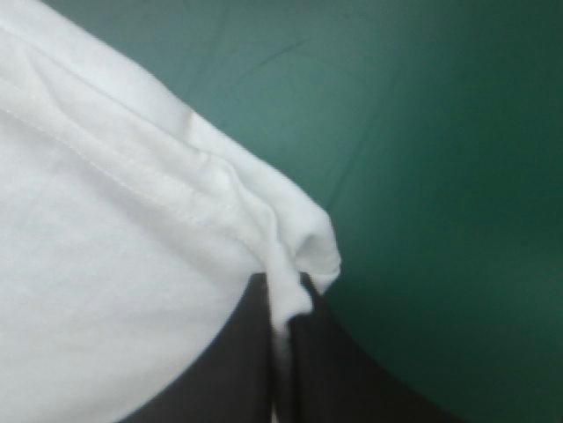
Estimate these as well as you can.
In this picture, how far from the camera is the spot at pixel (x=20, y=190)? Reply in plain English. Answer: Judging by eye, the spot at pixel (x=20, y=190) is 14.4 centimetres from the camera.
How far does the camera sit from the spot at pixel (x=194, y=43)? Reply in plain English. Answer: The spot at pixel (x=194, y=43) lies at roughly 14.4 centimetres from the camera.
Distance from camera to the spot at pixel (x=165, y=28): does it exceed 6.6 centimetres? Yes or no? Answer: Yes.
Checking: how far is the spot at pixel (x=125, y=49) from my camera right now? Reply in plain English. Answer: The depth at the spot at pixel (x=125, y=49) is 14.3 centimetres.
Distance from the spot at pixel (x=27, y=244) to the spot at pixel (x=168, y=353)? Reply in plain English. Answer: In the real scene, the spot at pixel (x=168, y=353) and the spot at pixel (x=27, y=244) are separated by 5.9 centimetres, point to point.
how far away is the spot at pixel (x=168, y=353) from the camera in this shot
Reply in plain English. Answer: The estimated depth of the spot at pixel (x=168, y=353) from the camera is 14.3 centimetres.
i need the depth for the spot at pixel (x=27, y=244)
Reply in plain English. Answer: The depth of the spot at pixel (x=27, y=244) is 14.5 centimetres.
What depth does the camera see the spot at pixel (x=23, y=358) at? Reply in plain English. Answer: The spot at pixel (x=23, y=358) sits 14.3 centimetres from the camera.
